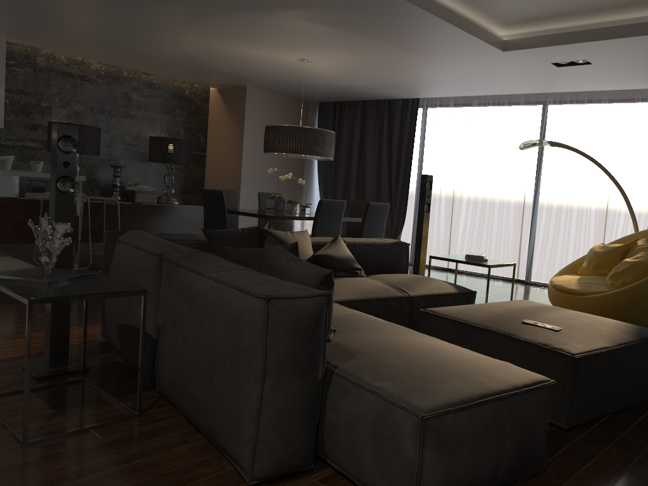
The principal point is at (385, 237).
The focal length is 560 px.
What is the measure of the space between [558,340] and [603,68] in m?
3.83

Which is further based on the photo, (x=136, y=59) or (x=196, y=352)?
(x=136, y=59)

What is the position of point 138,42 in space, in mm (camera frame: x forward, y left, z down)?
(6092, 2694, -2138)

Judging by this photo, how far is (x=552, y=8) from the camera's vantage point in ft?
15.0

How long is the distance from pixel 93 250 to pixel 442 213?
479cm

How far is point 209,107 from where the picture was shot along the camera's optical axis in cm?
886

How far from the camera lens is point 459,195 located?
8.27 m

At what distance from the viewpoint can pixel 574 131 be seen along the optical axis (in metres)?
7.32

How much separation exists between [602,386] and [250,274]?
1.77 m

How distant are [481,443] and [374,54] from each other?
4721 millimetres

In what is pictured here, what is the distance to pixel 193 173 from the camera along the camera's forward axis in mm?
8782

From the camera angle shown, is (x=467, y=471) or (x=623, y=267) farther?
(x=623, y=267)

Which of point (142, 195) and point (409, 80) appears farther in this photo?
point (142, 195)

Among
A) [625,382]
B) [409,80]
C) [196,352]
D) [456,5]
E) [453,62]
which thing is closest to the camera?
[196,352]

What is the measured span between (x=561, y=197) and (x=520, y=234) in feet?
2.48

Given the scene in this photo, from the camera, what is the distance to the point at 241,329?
196 cm

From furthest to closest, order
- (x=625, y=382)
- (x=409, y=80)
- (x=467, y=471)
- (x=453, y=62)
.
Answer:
(x=409, y=80)
(x=453, y=62)
(x=625, y=382)
(x=467, y=471)

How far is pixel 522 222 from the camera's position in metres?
7.69

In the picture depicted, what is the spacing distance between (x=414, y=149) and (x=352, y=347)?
670cm

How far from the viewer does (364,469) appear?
6.23 ft

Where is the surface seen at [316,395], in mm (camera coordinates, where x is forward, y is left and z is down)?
(2016, 251, 574)

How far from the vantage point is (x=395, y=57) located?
5865mm

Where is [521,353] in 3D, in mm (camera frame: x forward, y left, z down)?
(2778, -681, 579)
